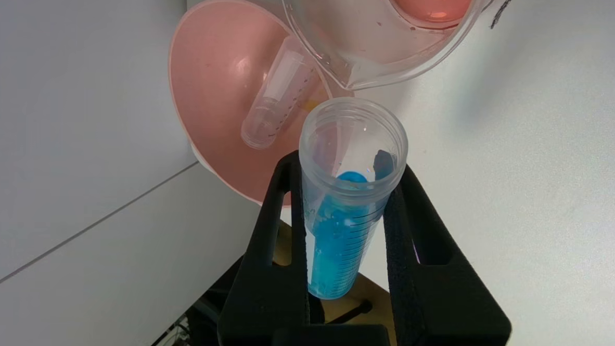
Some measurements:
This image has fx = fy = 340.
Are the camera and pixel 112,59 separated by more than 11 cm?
yep

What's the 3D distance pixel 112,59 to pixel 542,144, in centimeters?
about 33.0 cm

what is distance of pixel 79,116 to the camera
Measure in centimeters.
about 28.2 cm

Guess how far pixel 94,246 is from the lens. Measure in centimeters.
about 37.3 cm

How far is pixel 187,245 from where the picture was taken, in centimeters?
about 55.7 cm

